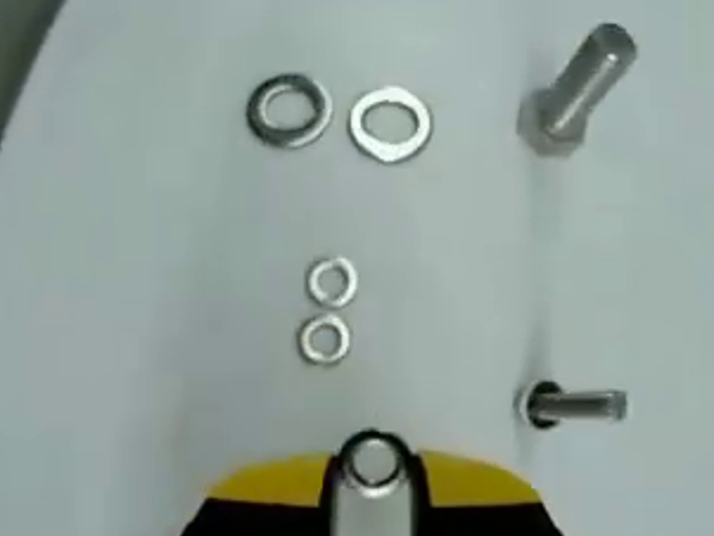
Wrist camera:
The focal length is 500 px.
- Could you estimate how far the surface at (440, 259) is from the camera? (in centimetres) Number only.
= 19.3
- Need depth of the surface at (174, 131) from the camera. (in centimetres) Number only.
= 20.0
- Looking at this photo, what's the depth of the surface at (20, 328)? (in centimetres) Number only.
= 17.6
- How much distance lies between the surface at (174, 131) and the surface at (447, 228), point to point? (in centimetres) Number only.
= 12.2
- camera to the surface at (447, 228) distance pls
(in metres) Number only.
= 0.196
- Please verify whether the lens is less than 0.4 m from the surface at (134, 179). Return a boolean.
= True
